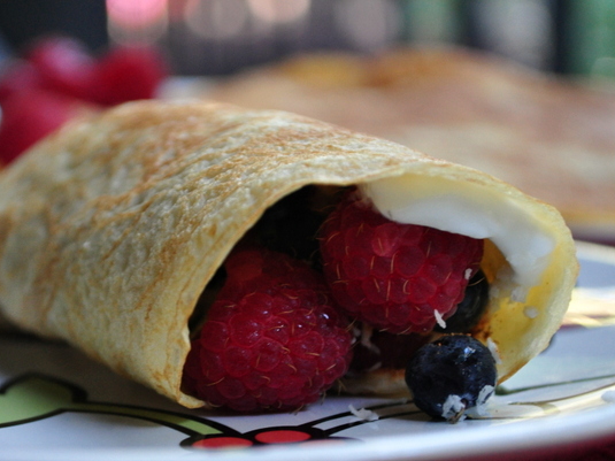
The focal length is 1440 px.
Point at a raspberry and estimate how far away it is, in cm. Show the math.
Position in the image: (268, 337)
Endpoints: (218, 405), (315, 271)
Span in the image = sqrt((315 - 218)^2 + (405 - 271)^2) = 165 px
Physical span ≈ 2.3 cm
Depth = focal length * physical span / span in the image = 1440 * 2.3 / 165 = 20.1 cm
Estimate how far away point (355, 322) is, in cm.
21.0
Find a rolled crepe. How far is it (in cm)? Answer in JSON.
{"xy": [179, 222], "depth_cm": 20.4}
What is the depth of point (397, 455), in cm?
16.2
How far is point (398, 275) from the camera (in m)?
0.199
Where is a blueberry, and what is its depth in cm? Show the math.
Position in the image: (451, 376)
Endpoints: (413, 394), (492, 355)
Span in the image = sqrt((492 - 413)^2 + (394 - 355)^2) = 88 px
Physical span ≈ 1.2 cm
Depth = focal length * physical span / span in the image = 1440 * 1.2 / 88 = 19.6 cm
